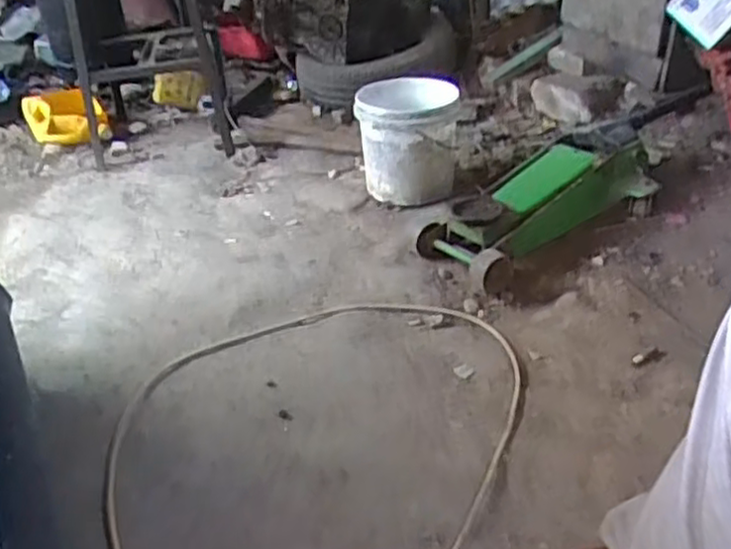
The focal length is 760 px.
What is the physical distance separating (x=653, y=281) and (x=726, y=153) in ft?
1.47

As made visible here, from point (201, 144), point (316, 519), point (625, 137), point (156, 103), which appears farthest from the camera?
point (156, 103)

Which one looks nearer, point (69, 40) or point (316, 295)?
point (316, 295)

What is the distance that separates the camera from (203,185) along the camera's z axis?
2.08 m

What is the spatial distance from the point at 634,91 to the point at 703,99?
0.578ft

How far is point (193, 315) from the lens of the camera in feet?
4.91

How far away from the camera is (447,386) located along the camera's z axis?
1.32 meters

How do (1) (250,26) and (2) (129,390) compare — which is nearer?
(2) (129,390)

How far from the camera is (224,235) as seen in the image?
5.981ft

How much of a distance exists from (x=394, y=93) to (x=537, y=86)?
2.093 ft

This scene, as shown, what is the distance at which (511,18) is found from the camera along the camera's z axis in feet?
8.30

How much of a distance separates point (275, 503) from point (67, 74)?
209.4 centimetres

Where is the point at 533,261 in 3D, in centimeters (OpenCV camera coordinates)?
(34.3, -2.7, 154.3)

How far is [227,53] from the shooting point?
250.9cm

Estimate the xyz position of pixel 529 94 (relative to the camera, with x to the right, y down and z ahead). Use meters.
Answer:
(0.485, -0.532, 2.236)

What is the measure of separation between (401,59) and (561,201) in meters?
0.91

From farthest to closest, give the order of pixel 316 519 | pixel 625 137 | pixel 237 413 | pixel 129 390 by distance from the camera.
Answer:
pixel 625 137, pixel 129 390, pixel 237 413, pixel 316 519

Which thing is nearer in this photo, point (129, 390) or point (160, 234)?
point (129, 390)

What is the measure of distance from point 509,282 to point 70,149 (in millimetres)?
1490

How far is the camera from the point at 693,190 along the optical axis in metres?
1.62

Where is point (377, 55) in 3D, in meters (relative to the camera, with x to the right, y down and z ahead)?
(0.037, -0.655, 2.264)

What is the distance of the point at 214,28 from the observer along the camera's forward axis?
2.38 meters

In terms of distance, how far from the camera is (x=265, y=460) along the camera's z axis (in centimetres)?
122.4
